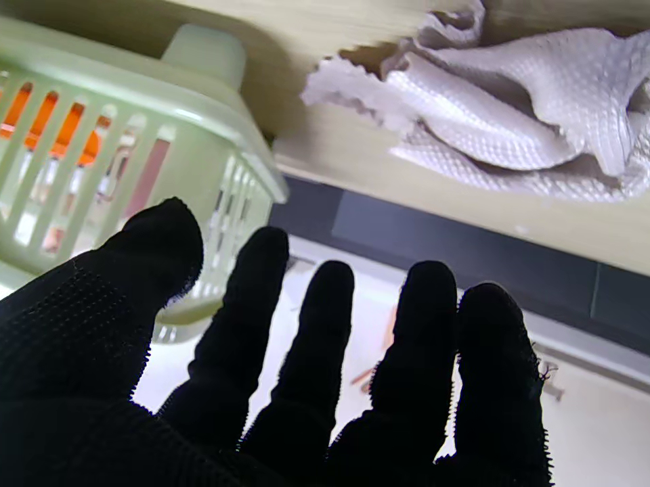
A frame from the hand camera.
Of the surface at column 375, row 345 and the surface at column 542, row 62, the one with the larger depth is the surface at column 375, row 345.
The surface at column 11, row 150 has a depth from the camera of 20 cm.
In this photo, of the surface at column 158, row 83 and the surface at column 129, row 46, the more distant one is the surface at column 129, row 46.
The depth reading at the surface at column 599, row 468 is 53 cm.
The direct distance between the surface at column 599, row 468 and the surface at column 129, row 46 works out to 73 cm.
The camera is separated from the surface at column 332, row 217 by 64 cm.
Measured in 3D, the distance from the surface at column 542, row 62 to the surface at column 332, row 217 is 49 cm.
